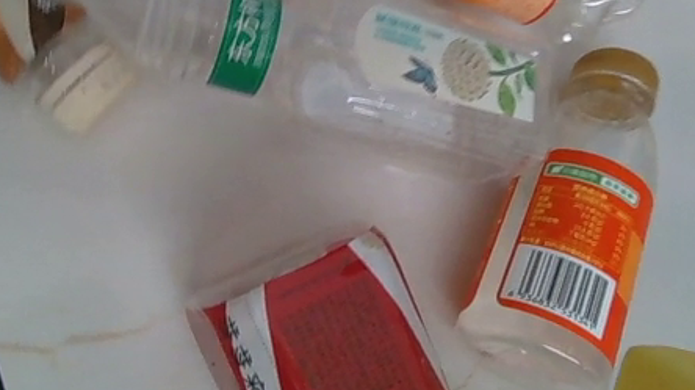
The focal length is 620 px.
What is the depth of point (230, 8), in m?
0.214
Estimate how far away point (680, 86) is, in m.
0.352
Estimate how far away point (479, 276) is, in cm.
24.3
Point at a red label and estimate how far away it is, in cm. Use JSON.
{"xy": [575, 256], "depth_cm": 22.6}
